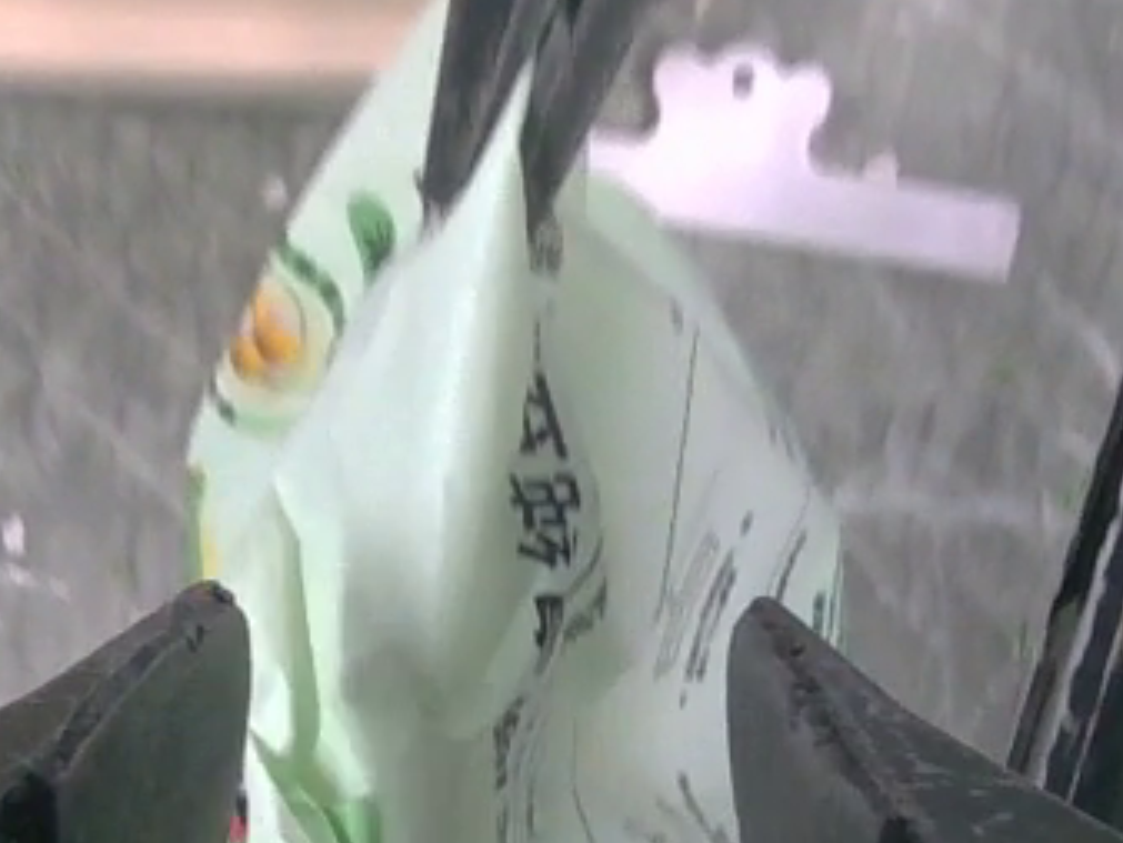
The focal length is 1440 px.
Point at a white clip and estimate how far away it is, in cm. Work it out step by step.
Pixel: (711, 168)
Edges: (794, 243), (822, 72)
Apparent size = sqrt((822 - 794)**2 + (243 - 72)**2) = 173 px
Real size ~ 4.7 cm
Distance = focal length * real size / apparent size = 1440 * 4.7 / 173 = 39.1 cm
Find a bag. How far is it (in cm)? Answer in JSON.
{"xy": [504, 508], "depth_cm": 15.7}
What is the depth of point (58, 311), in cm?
38.2
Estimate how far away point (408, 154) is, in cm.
22.5
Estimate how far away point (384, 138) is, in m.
0.228
